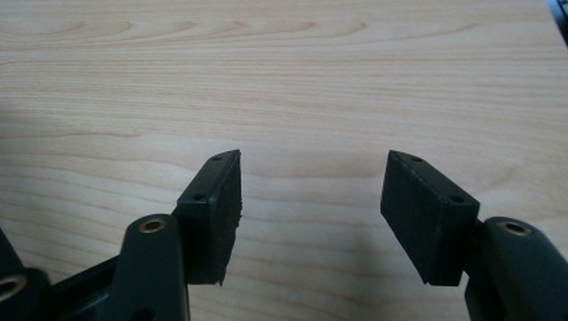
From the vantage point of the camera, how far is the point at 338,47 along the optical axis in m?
0.178

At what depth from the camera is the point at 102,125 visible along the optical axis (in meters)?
0.167

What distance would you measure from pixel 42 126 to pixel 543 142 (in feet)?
0.872

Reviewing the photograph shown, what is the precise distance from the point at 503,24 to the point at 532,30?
0.049 feet

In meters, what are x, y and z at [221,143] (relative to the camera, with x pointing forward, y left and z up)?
(0.151, 0.032, 0.008)

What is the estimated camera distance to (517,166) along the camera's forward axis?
0.129 metres

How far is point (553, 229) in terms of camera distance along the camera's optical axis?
0.379 feet

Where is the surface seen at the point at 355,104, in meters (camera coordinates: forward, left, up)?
(0.155, -0.038, 0.029)

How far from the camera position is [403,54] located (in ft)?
0.554

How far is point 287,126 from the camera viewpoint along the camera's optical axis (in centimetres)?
15.2

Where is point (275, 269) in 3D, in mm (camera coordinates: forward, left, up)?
(118, 3, -45)

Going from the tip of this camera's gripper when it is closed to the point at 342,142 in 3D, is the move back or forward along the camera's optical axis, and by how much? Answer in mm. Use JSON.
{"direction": "forward", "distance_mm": 32}

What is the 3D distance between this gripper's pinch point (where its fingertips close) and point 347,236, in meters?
0.032

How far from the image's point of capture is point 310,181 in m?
0.136

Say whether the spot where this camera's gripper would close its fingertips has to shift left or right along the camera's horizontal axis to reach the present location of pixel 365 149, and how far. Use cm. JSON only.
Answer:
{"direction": "right", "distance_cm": 3.1}

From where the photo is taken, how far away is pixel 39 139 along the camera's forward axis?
16.6 cm

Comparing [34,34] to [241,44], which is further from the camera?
[34,34]

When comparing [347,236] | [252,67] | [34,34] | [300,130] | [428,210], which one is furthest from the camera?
[34,34]

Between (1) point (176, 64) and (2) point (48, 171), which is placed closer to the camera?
(2) point (48, 171)

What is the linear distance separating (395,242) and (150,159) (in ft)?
0.407

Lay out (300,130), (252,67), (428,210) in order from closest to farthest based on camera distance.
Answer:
1. (428,210)
2. (300,130)
3. (252,67)

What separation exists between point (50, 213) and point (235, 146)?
0.096 meters

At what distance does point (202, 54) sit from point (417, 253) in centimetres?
16.9

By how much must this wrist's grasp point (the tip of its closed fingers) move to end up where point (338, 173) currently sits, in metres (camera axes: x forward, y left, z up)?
(0.024, -0.017, 0.000)

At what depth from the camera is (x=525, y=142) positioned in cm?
13.4

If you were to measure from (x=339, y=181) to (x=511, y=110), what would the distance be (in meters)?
0.094

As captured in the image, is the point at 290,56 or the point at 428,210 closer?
the point at 428,210
